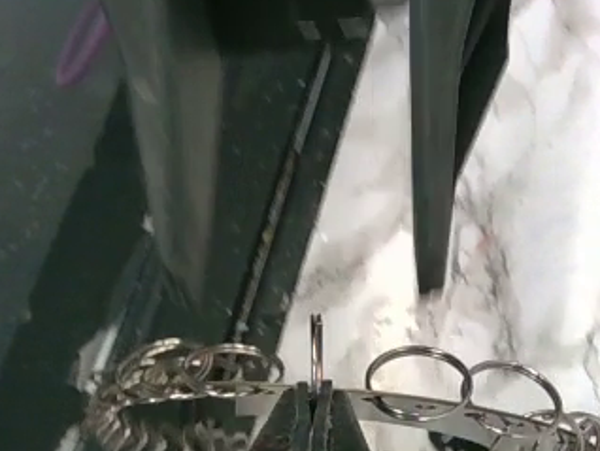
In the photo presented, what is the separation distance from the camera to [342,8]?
0.182 metres

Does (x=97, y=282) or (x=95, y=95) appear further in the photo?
(x=95, y=95)

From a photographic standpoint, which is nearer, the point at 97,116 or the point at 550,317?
the point at 550,317

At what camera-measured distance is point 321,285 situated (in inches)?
14.99

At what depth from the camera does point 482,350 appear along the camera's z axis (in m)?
0.339

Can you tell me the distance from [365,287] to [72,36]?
288 millimetres

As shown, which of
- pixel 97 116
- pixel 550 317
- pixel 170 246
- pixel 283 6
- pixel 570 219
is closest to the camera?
pixel 170 246

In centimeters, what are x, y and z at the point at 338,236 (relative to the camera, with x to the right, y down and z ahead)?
(2.1, 0.7, 39.2)

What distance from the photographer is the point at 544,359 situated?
32.8 centimetres

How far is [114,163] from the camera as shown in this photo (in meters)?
0.459

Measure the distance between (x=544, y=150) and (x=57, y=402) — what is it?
286 mm

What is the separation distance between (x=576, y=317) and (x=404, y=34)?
0.669 feet

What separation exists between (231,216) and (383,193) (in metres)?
0.087

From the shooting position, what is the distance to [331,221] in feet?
1.307

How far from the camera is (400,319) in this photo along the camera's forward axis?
0.359 metres

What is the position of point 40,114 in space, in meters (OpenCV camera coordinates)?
(-0.167, -0.070, 0.500)

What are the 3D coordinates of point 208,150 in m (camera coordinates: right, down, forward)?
(-0.017, -0.014, 0.144)

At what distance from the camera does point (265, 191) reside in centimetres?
42.2

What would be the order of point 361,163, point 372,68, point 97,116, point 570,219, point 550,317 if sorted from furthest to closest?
point 97,116 > point 372,68 > point 361,163 > point 570,219 > point 550,317

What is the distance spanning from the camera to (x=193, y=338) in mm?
387

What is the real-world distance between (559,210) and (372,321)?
0.355ft

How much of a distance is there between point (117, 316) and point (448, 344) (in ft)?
0.586

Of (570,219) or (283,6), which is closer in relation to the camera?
(283,6)
